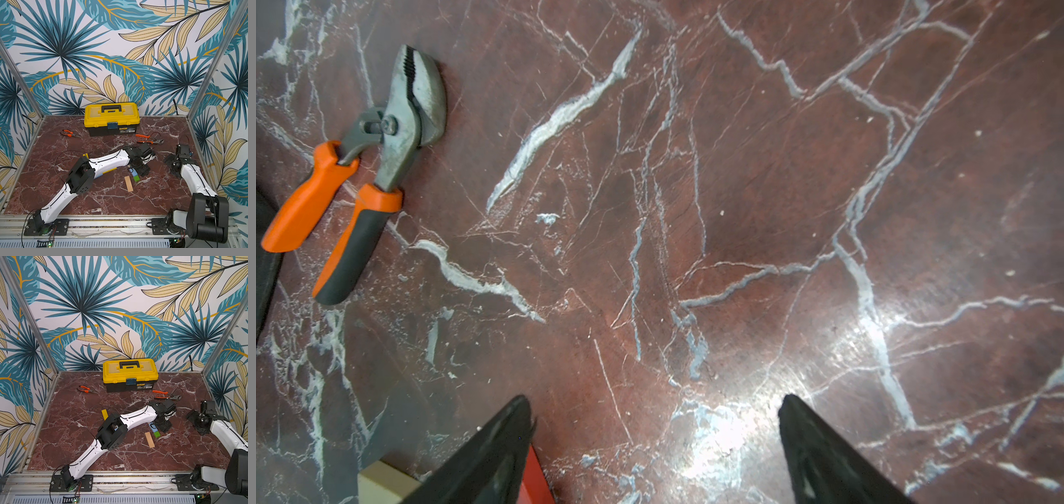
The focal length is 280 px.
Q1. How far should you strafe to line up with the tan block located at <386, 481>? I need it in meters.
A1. left by 0.211 metres

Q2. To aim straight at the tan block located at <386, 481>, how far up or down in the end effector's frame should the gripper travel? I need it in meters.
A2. down by 0.167 metres

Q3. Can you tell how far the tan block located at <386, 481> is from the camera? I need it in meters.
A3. 0.223 metres

